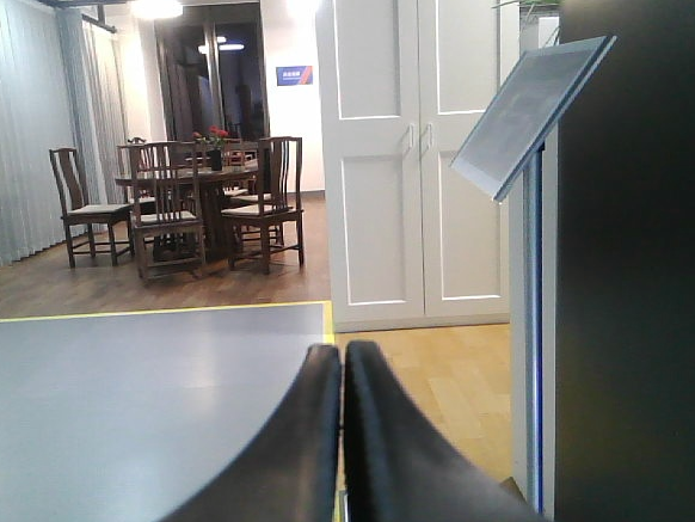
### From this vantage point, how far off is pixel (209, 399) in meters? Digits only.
2.25

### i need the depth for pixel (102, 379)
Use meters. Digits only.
2.48

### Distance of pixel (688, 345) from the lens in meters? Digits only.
0.74

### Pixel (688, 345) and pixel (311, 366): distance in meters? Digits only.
0.76

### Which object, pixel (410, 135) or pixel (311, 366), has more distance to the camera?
pixel (410, 135)

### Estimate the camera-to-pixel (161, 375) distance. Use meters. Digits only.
2.49

